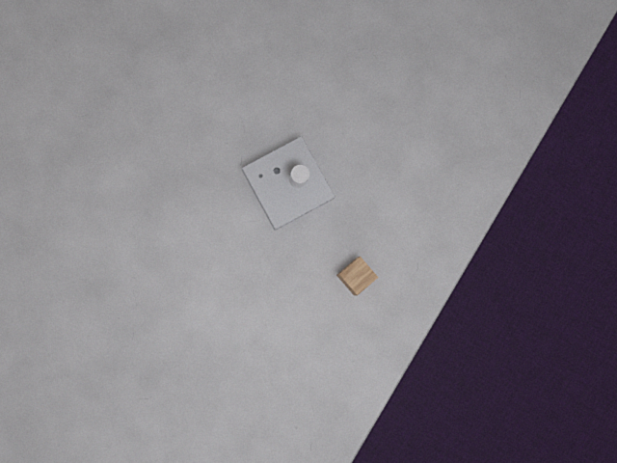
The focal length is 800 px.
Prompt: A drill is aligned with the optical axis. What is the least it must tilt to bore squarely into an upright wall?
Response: About 83°.

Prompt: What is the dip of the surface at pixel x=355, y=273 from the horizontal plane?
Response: About 0°.

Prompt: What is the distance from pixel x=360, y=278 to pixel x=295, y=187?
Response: About 4.6 inches.

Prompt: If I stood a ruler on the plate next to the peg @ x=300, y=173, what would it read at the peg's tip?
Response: About 1.4 inches.

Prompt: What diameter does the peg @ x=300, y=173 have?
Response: About 0.7 inches.

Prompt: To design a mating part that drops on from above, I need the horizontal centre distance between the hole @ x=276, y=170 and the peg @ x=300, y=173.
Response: About 1.0 inches.

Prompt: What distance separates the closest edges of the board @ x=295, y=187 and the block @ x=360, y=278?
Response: About 2.6 inches.

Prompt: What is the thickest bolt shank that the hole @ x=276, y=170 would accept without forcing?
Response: About 0.3 inches.

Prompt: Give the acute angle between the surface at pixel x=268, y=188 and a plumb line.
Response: About 90°.

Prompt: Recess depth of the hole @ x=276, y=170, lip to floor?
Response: About 0.5 inches.

